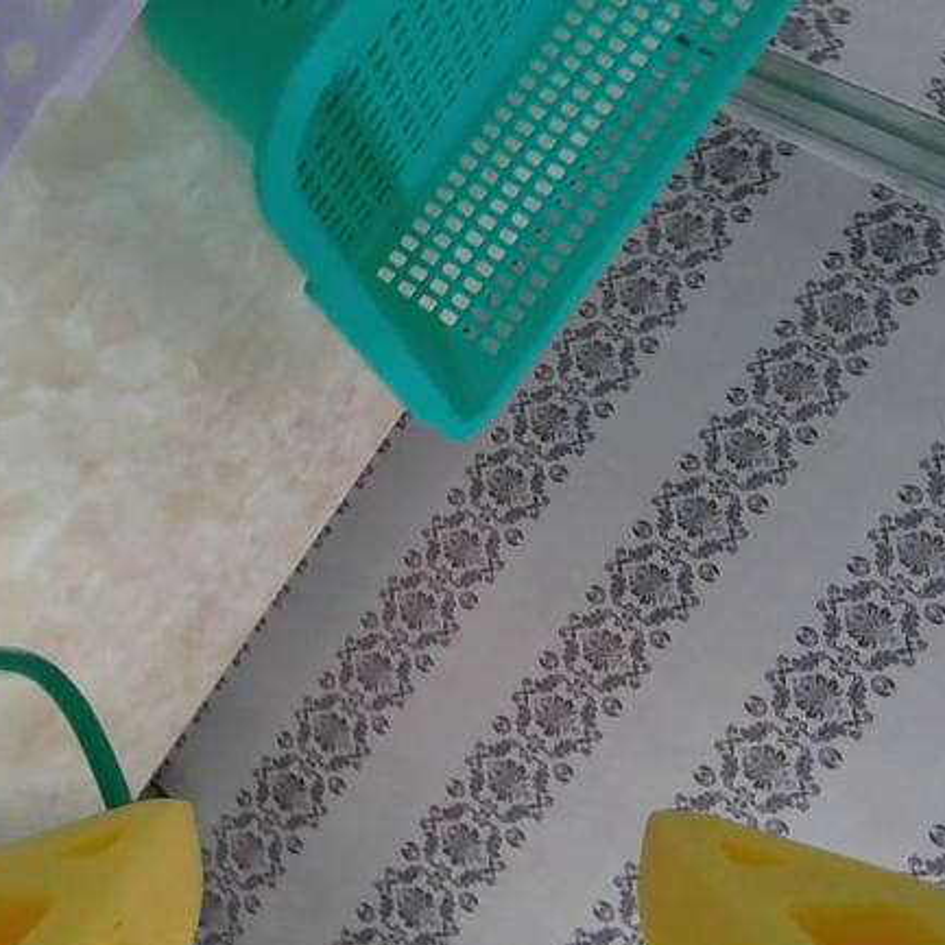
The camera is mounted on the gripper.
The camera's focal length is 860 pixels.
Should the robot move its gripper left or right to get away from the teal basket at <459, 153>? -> left
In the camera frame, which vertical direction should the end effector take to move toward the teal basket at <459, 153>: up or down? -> up
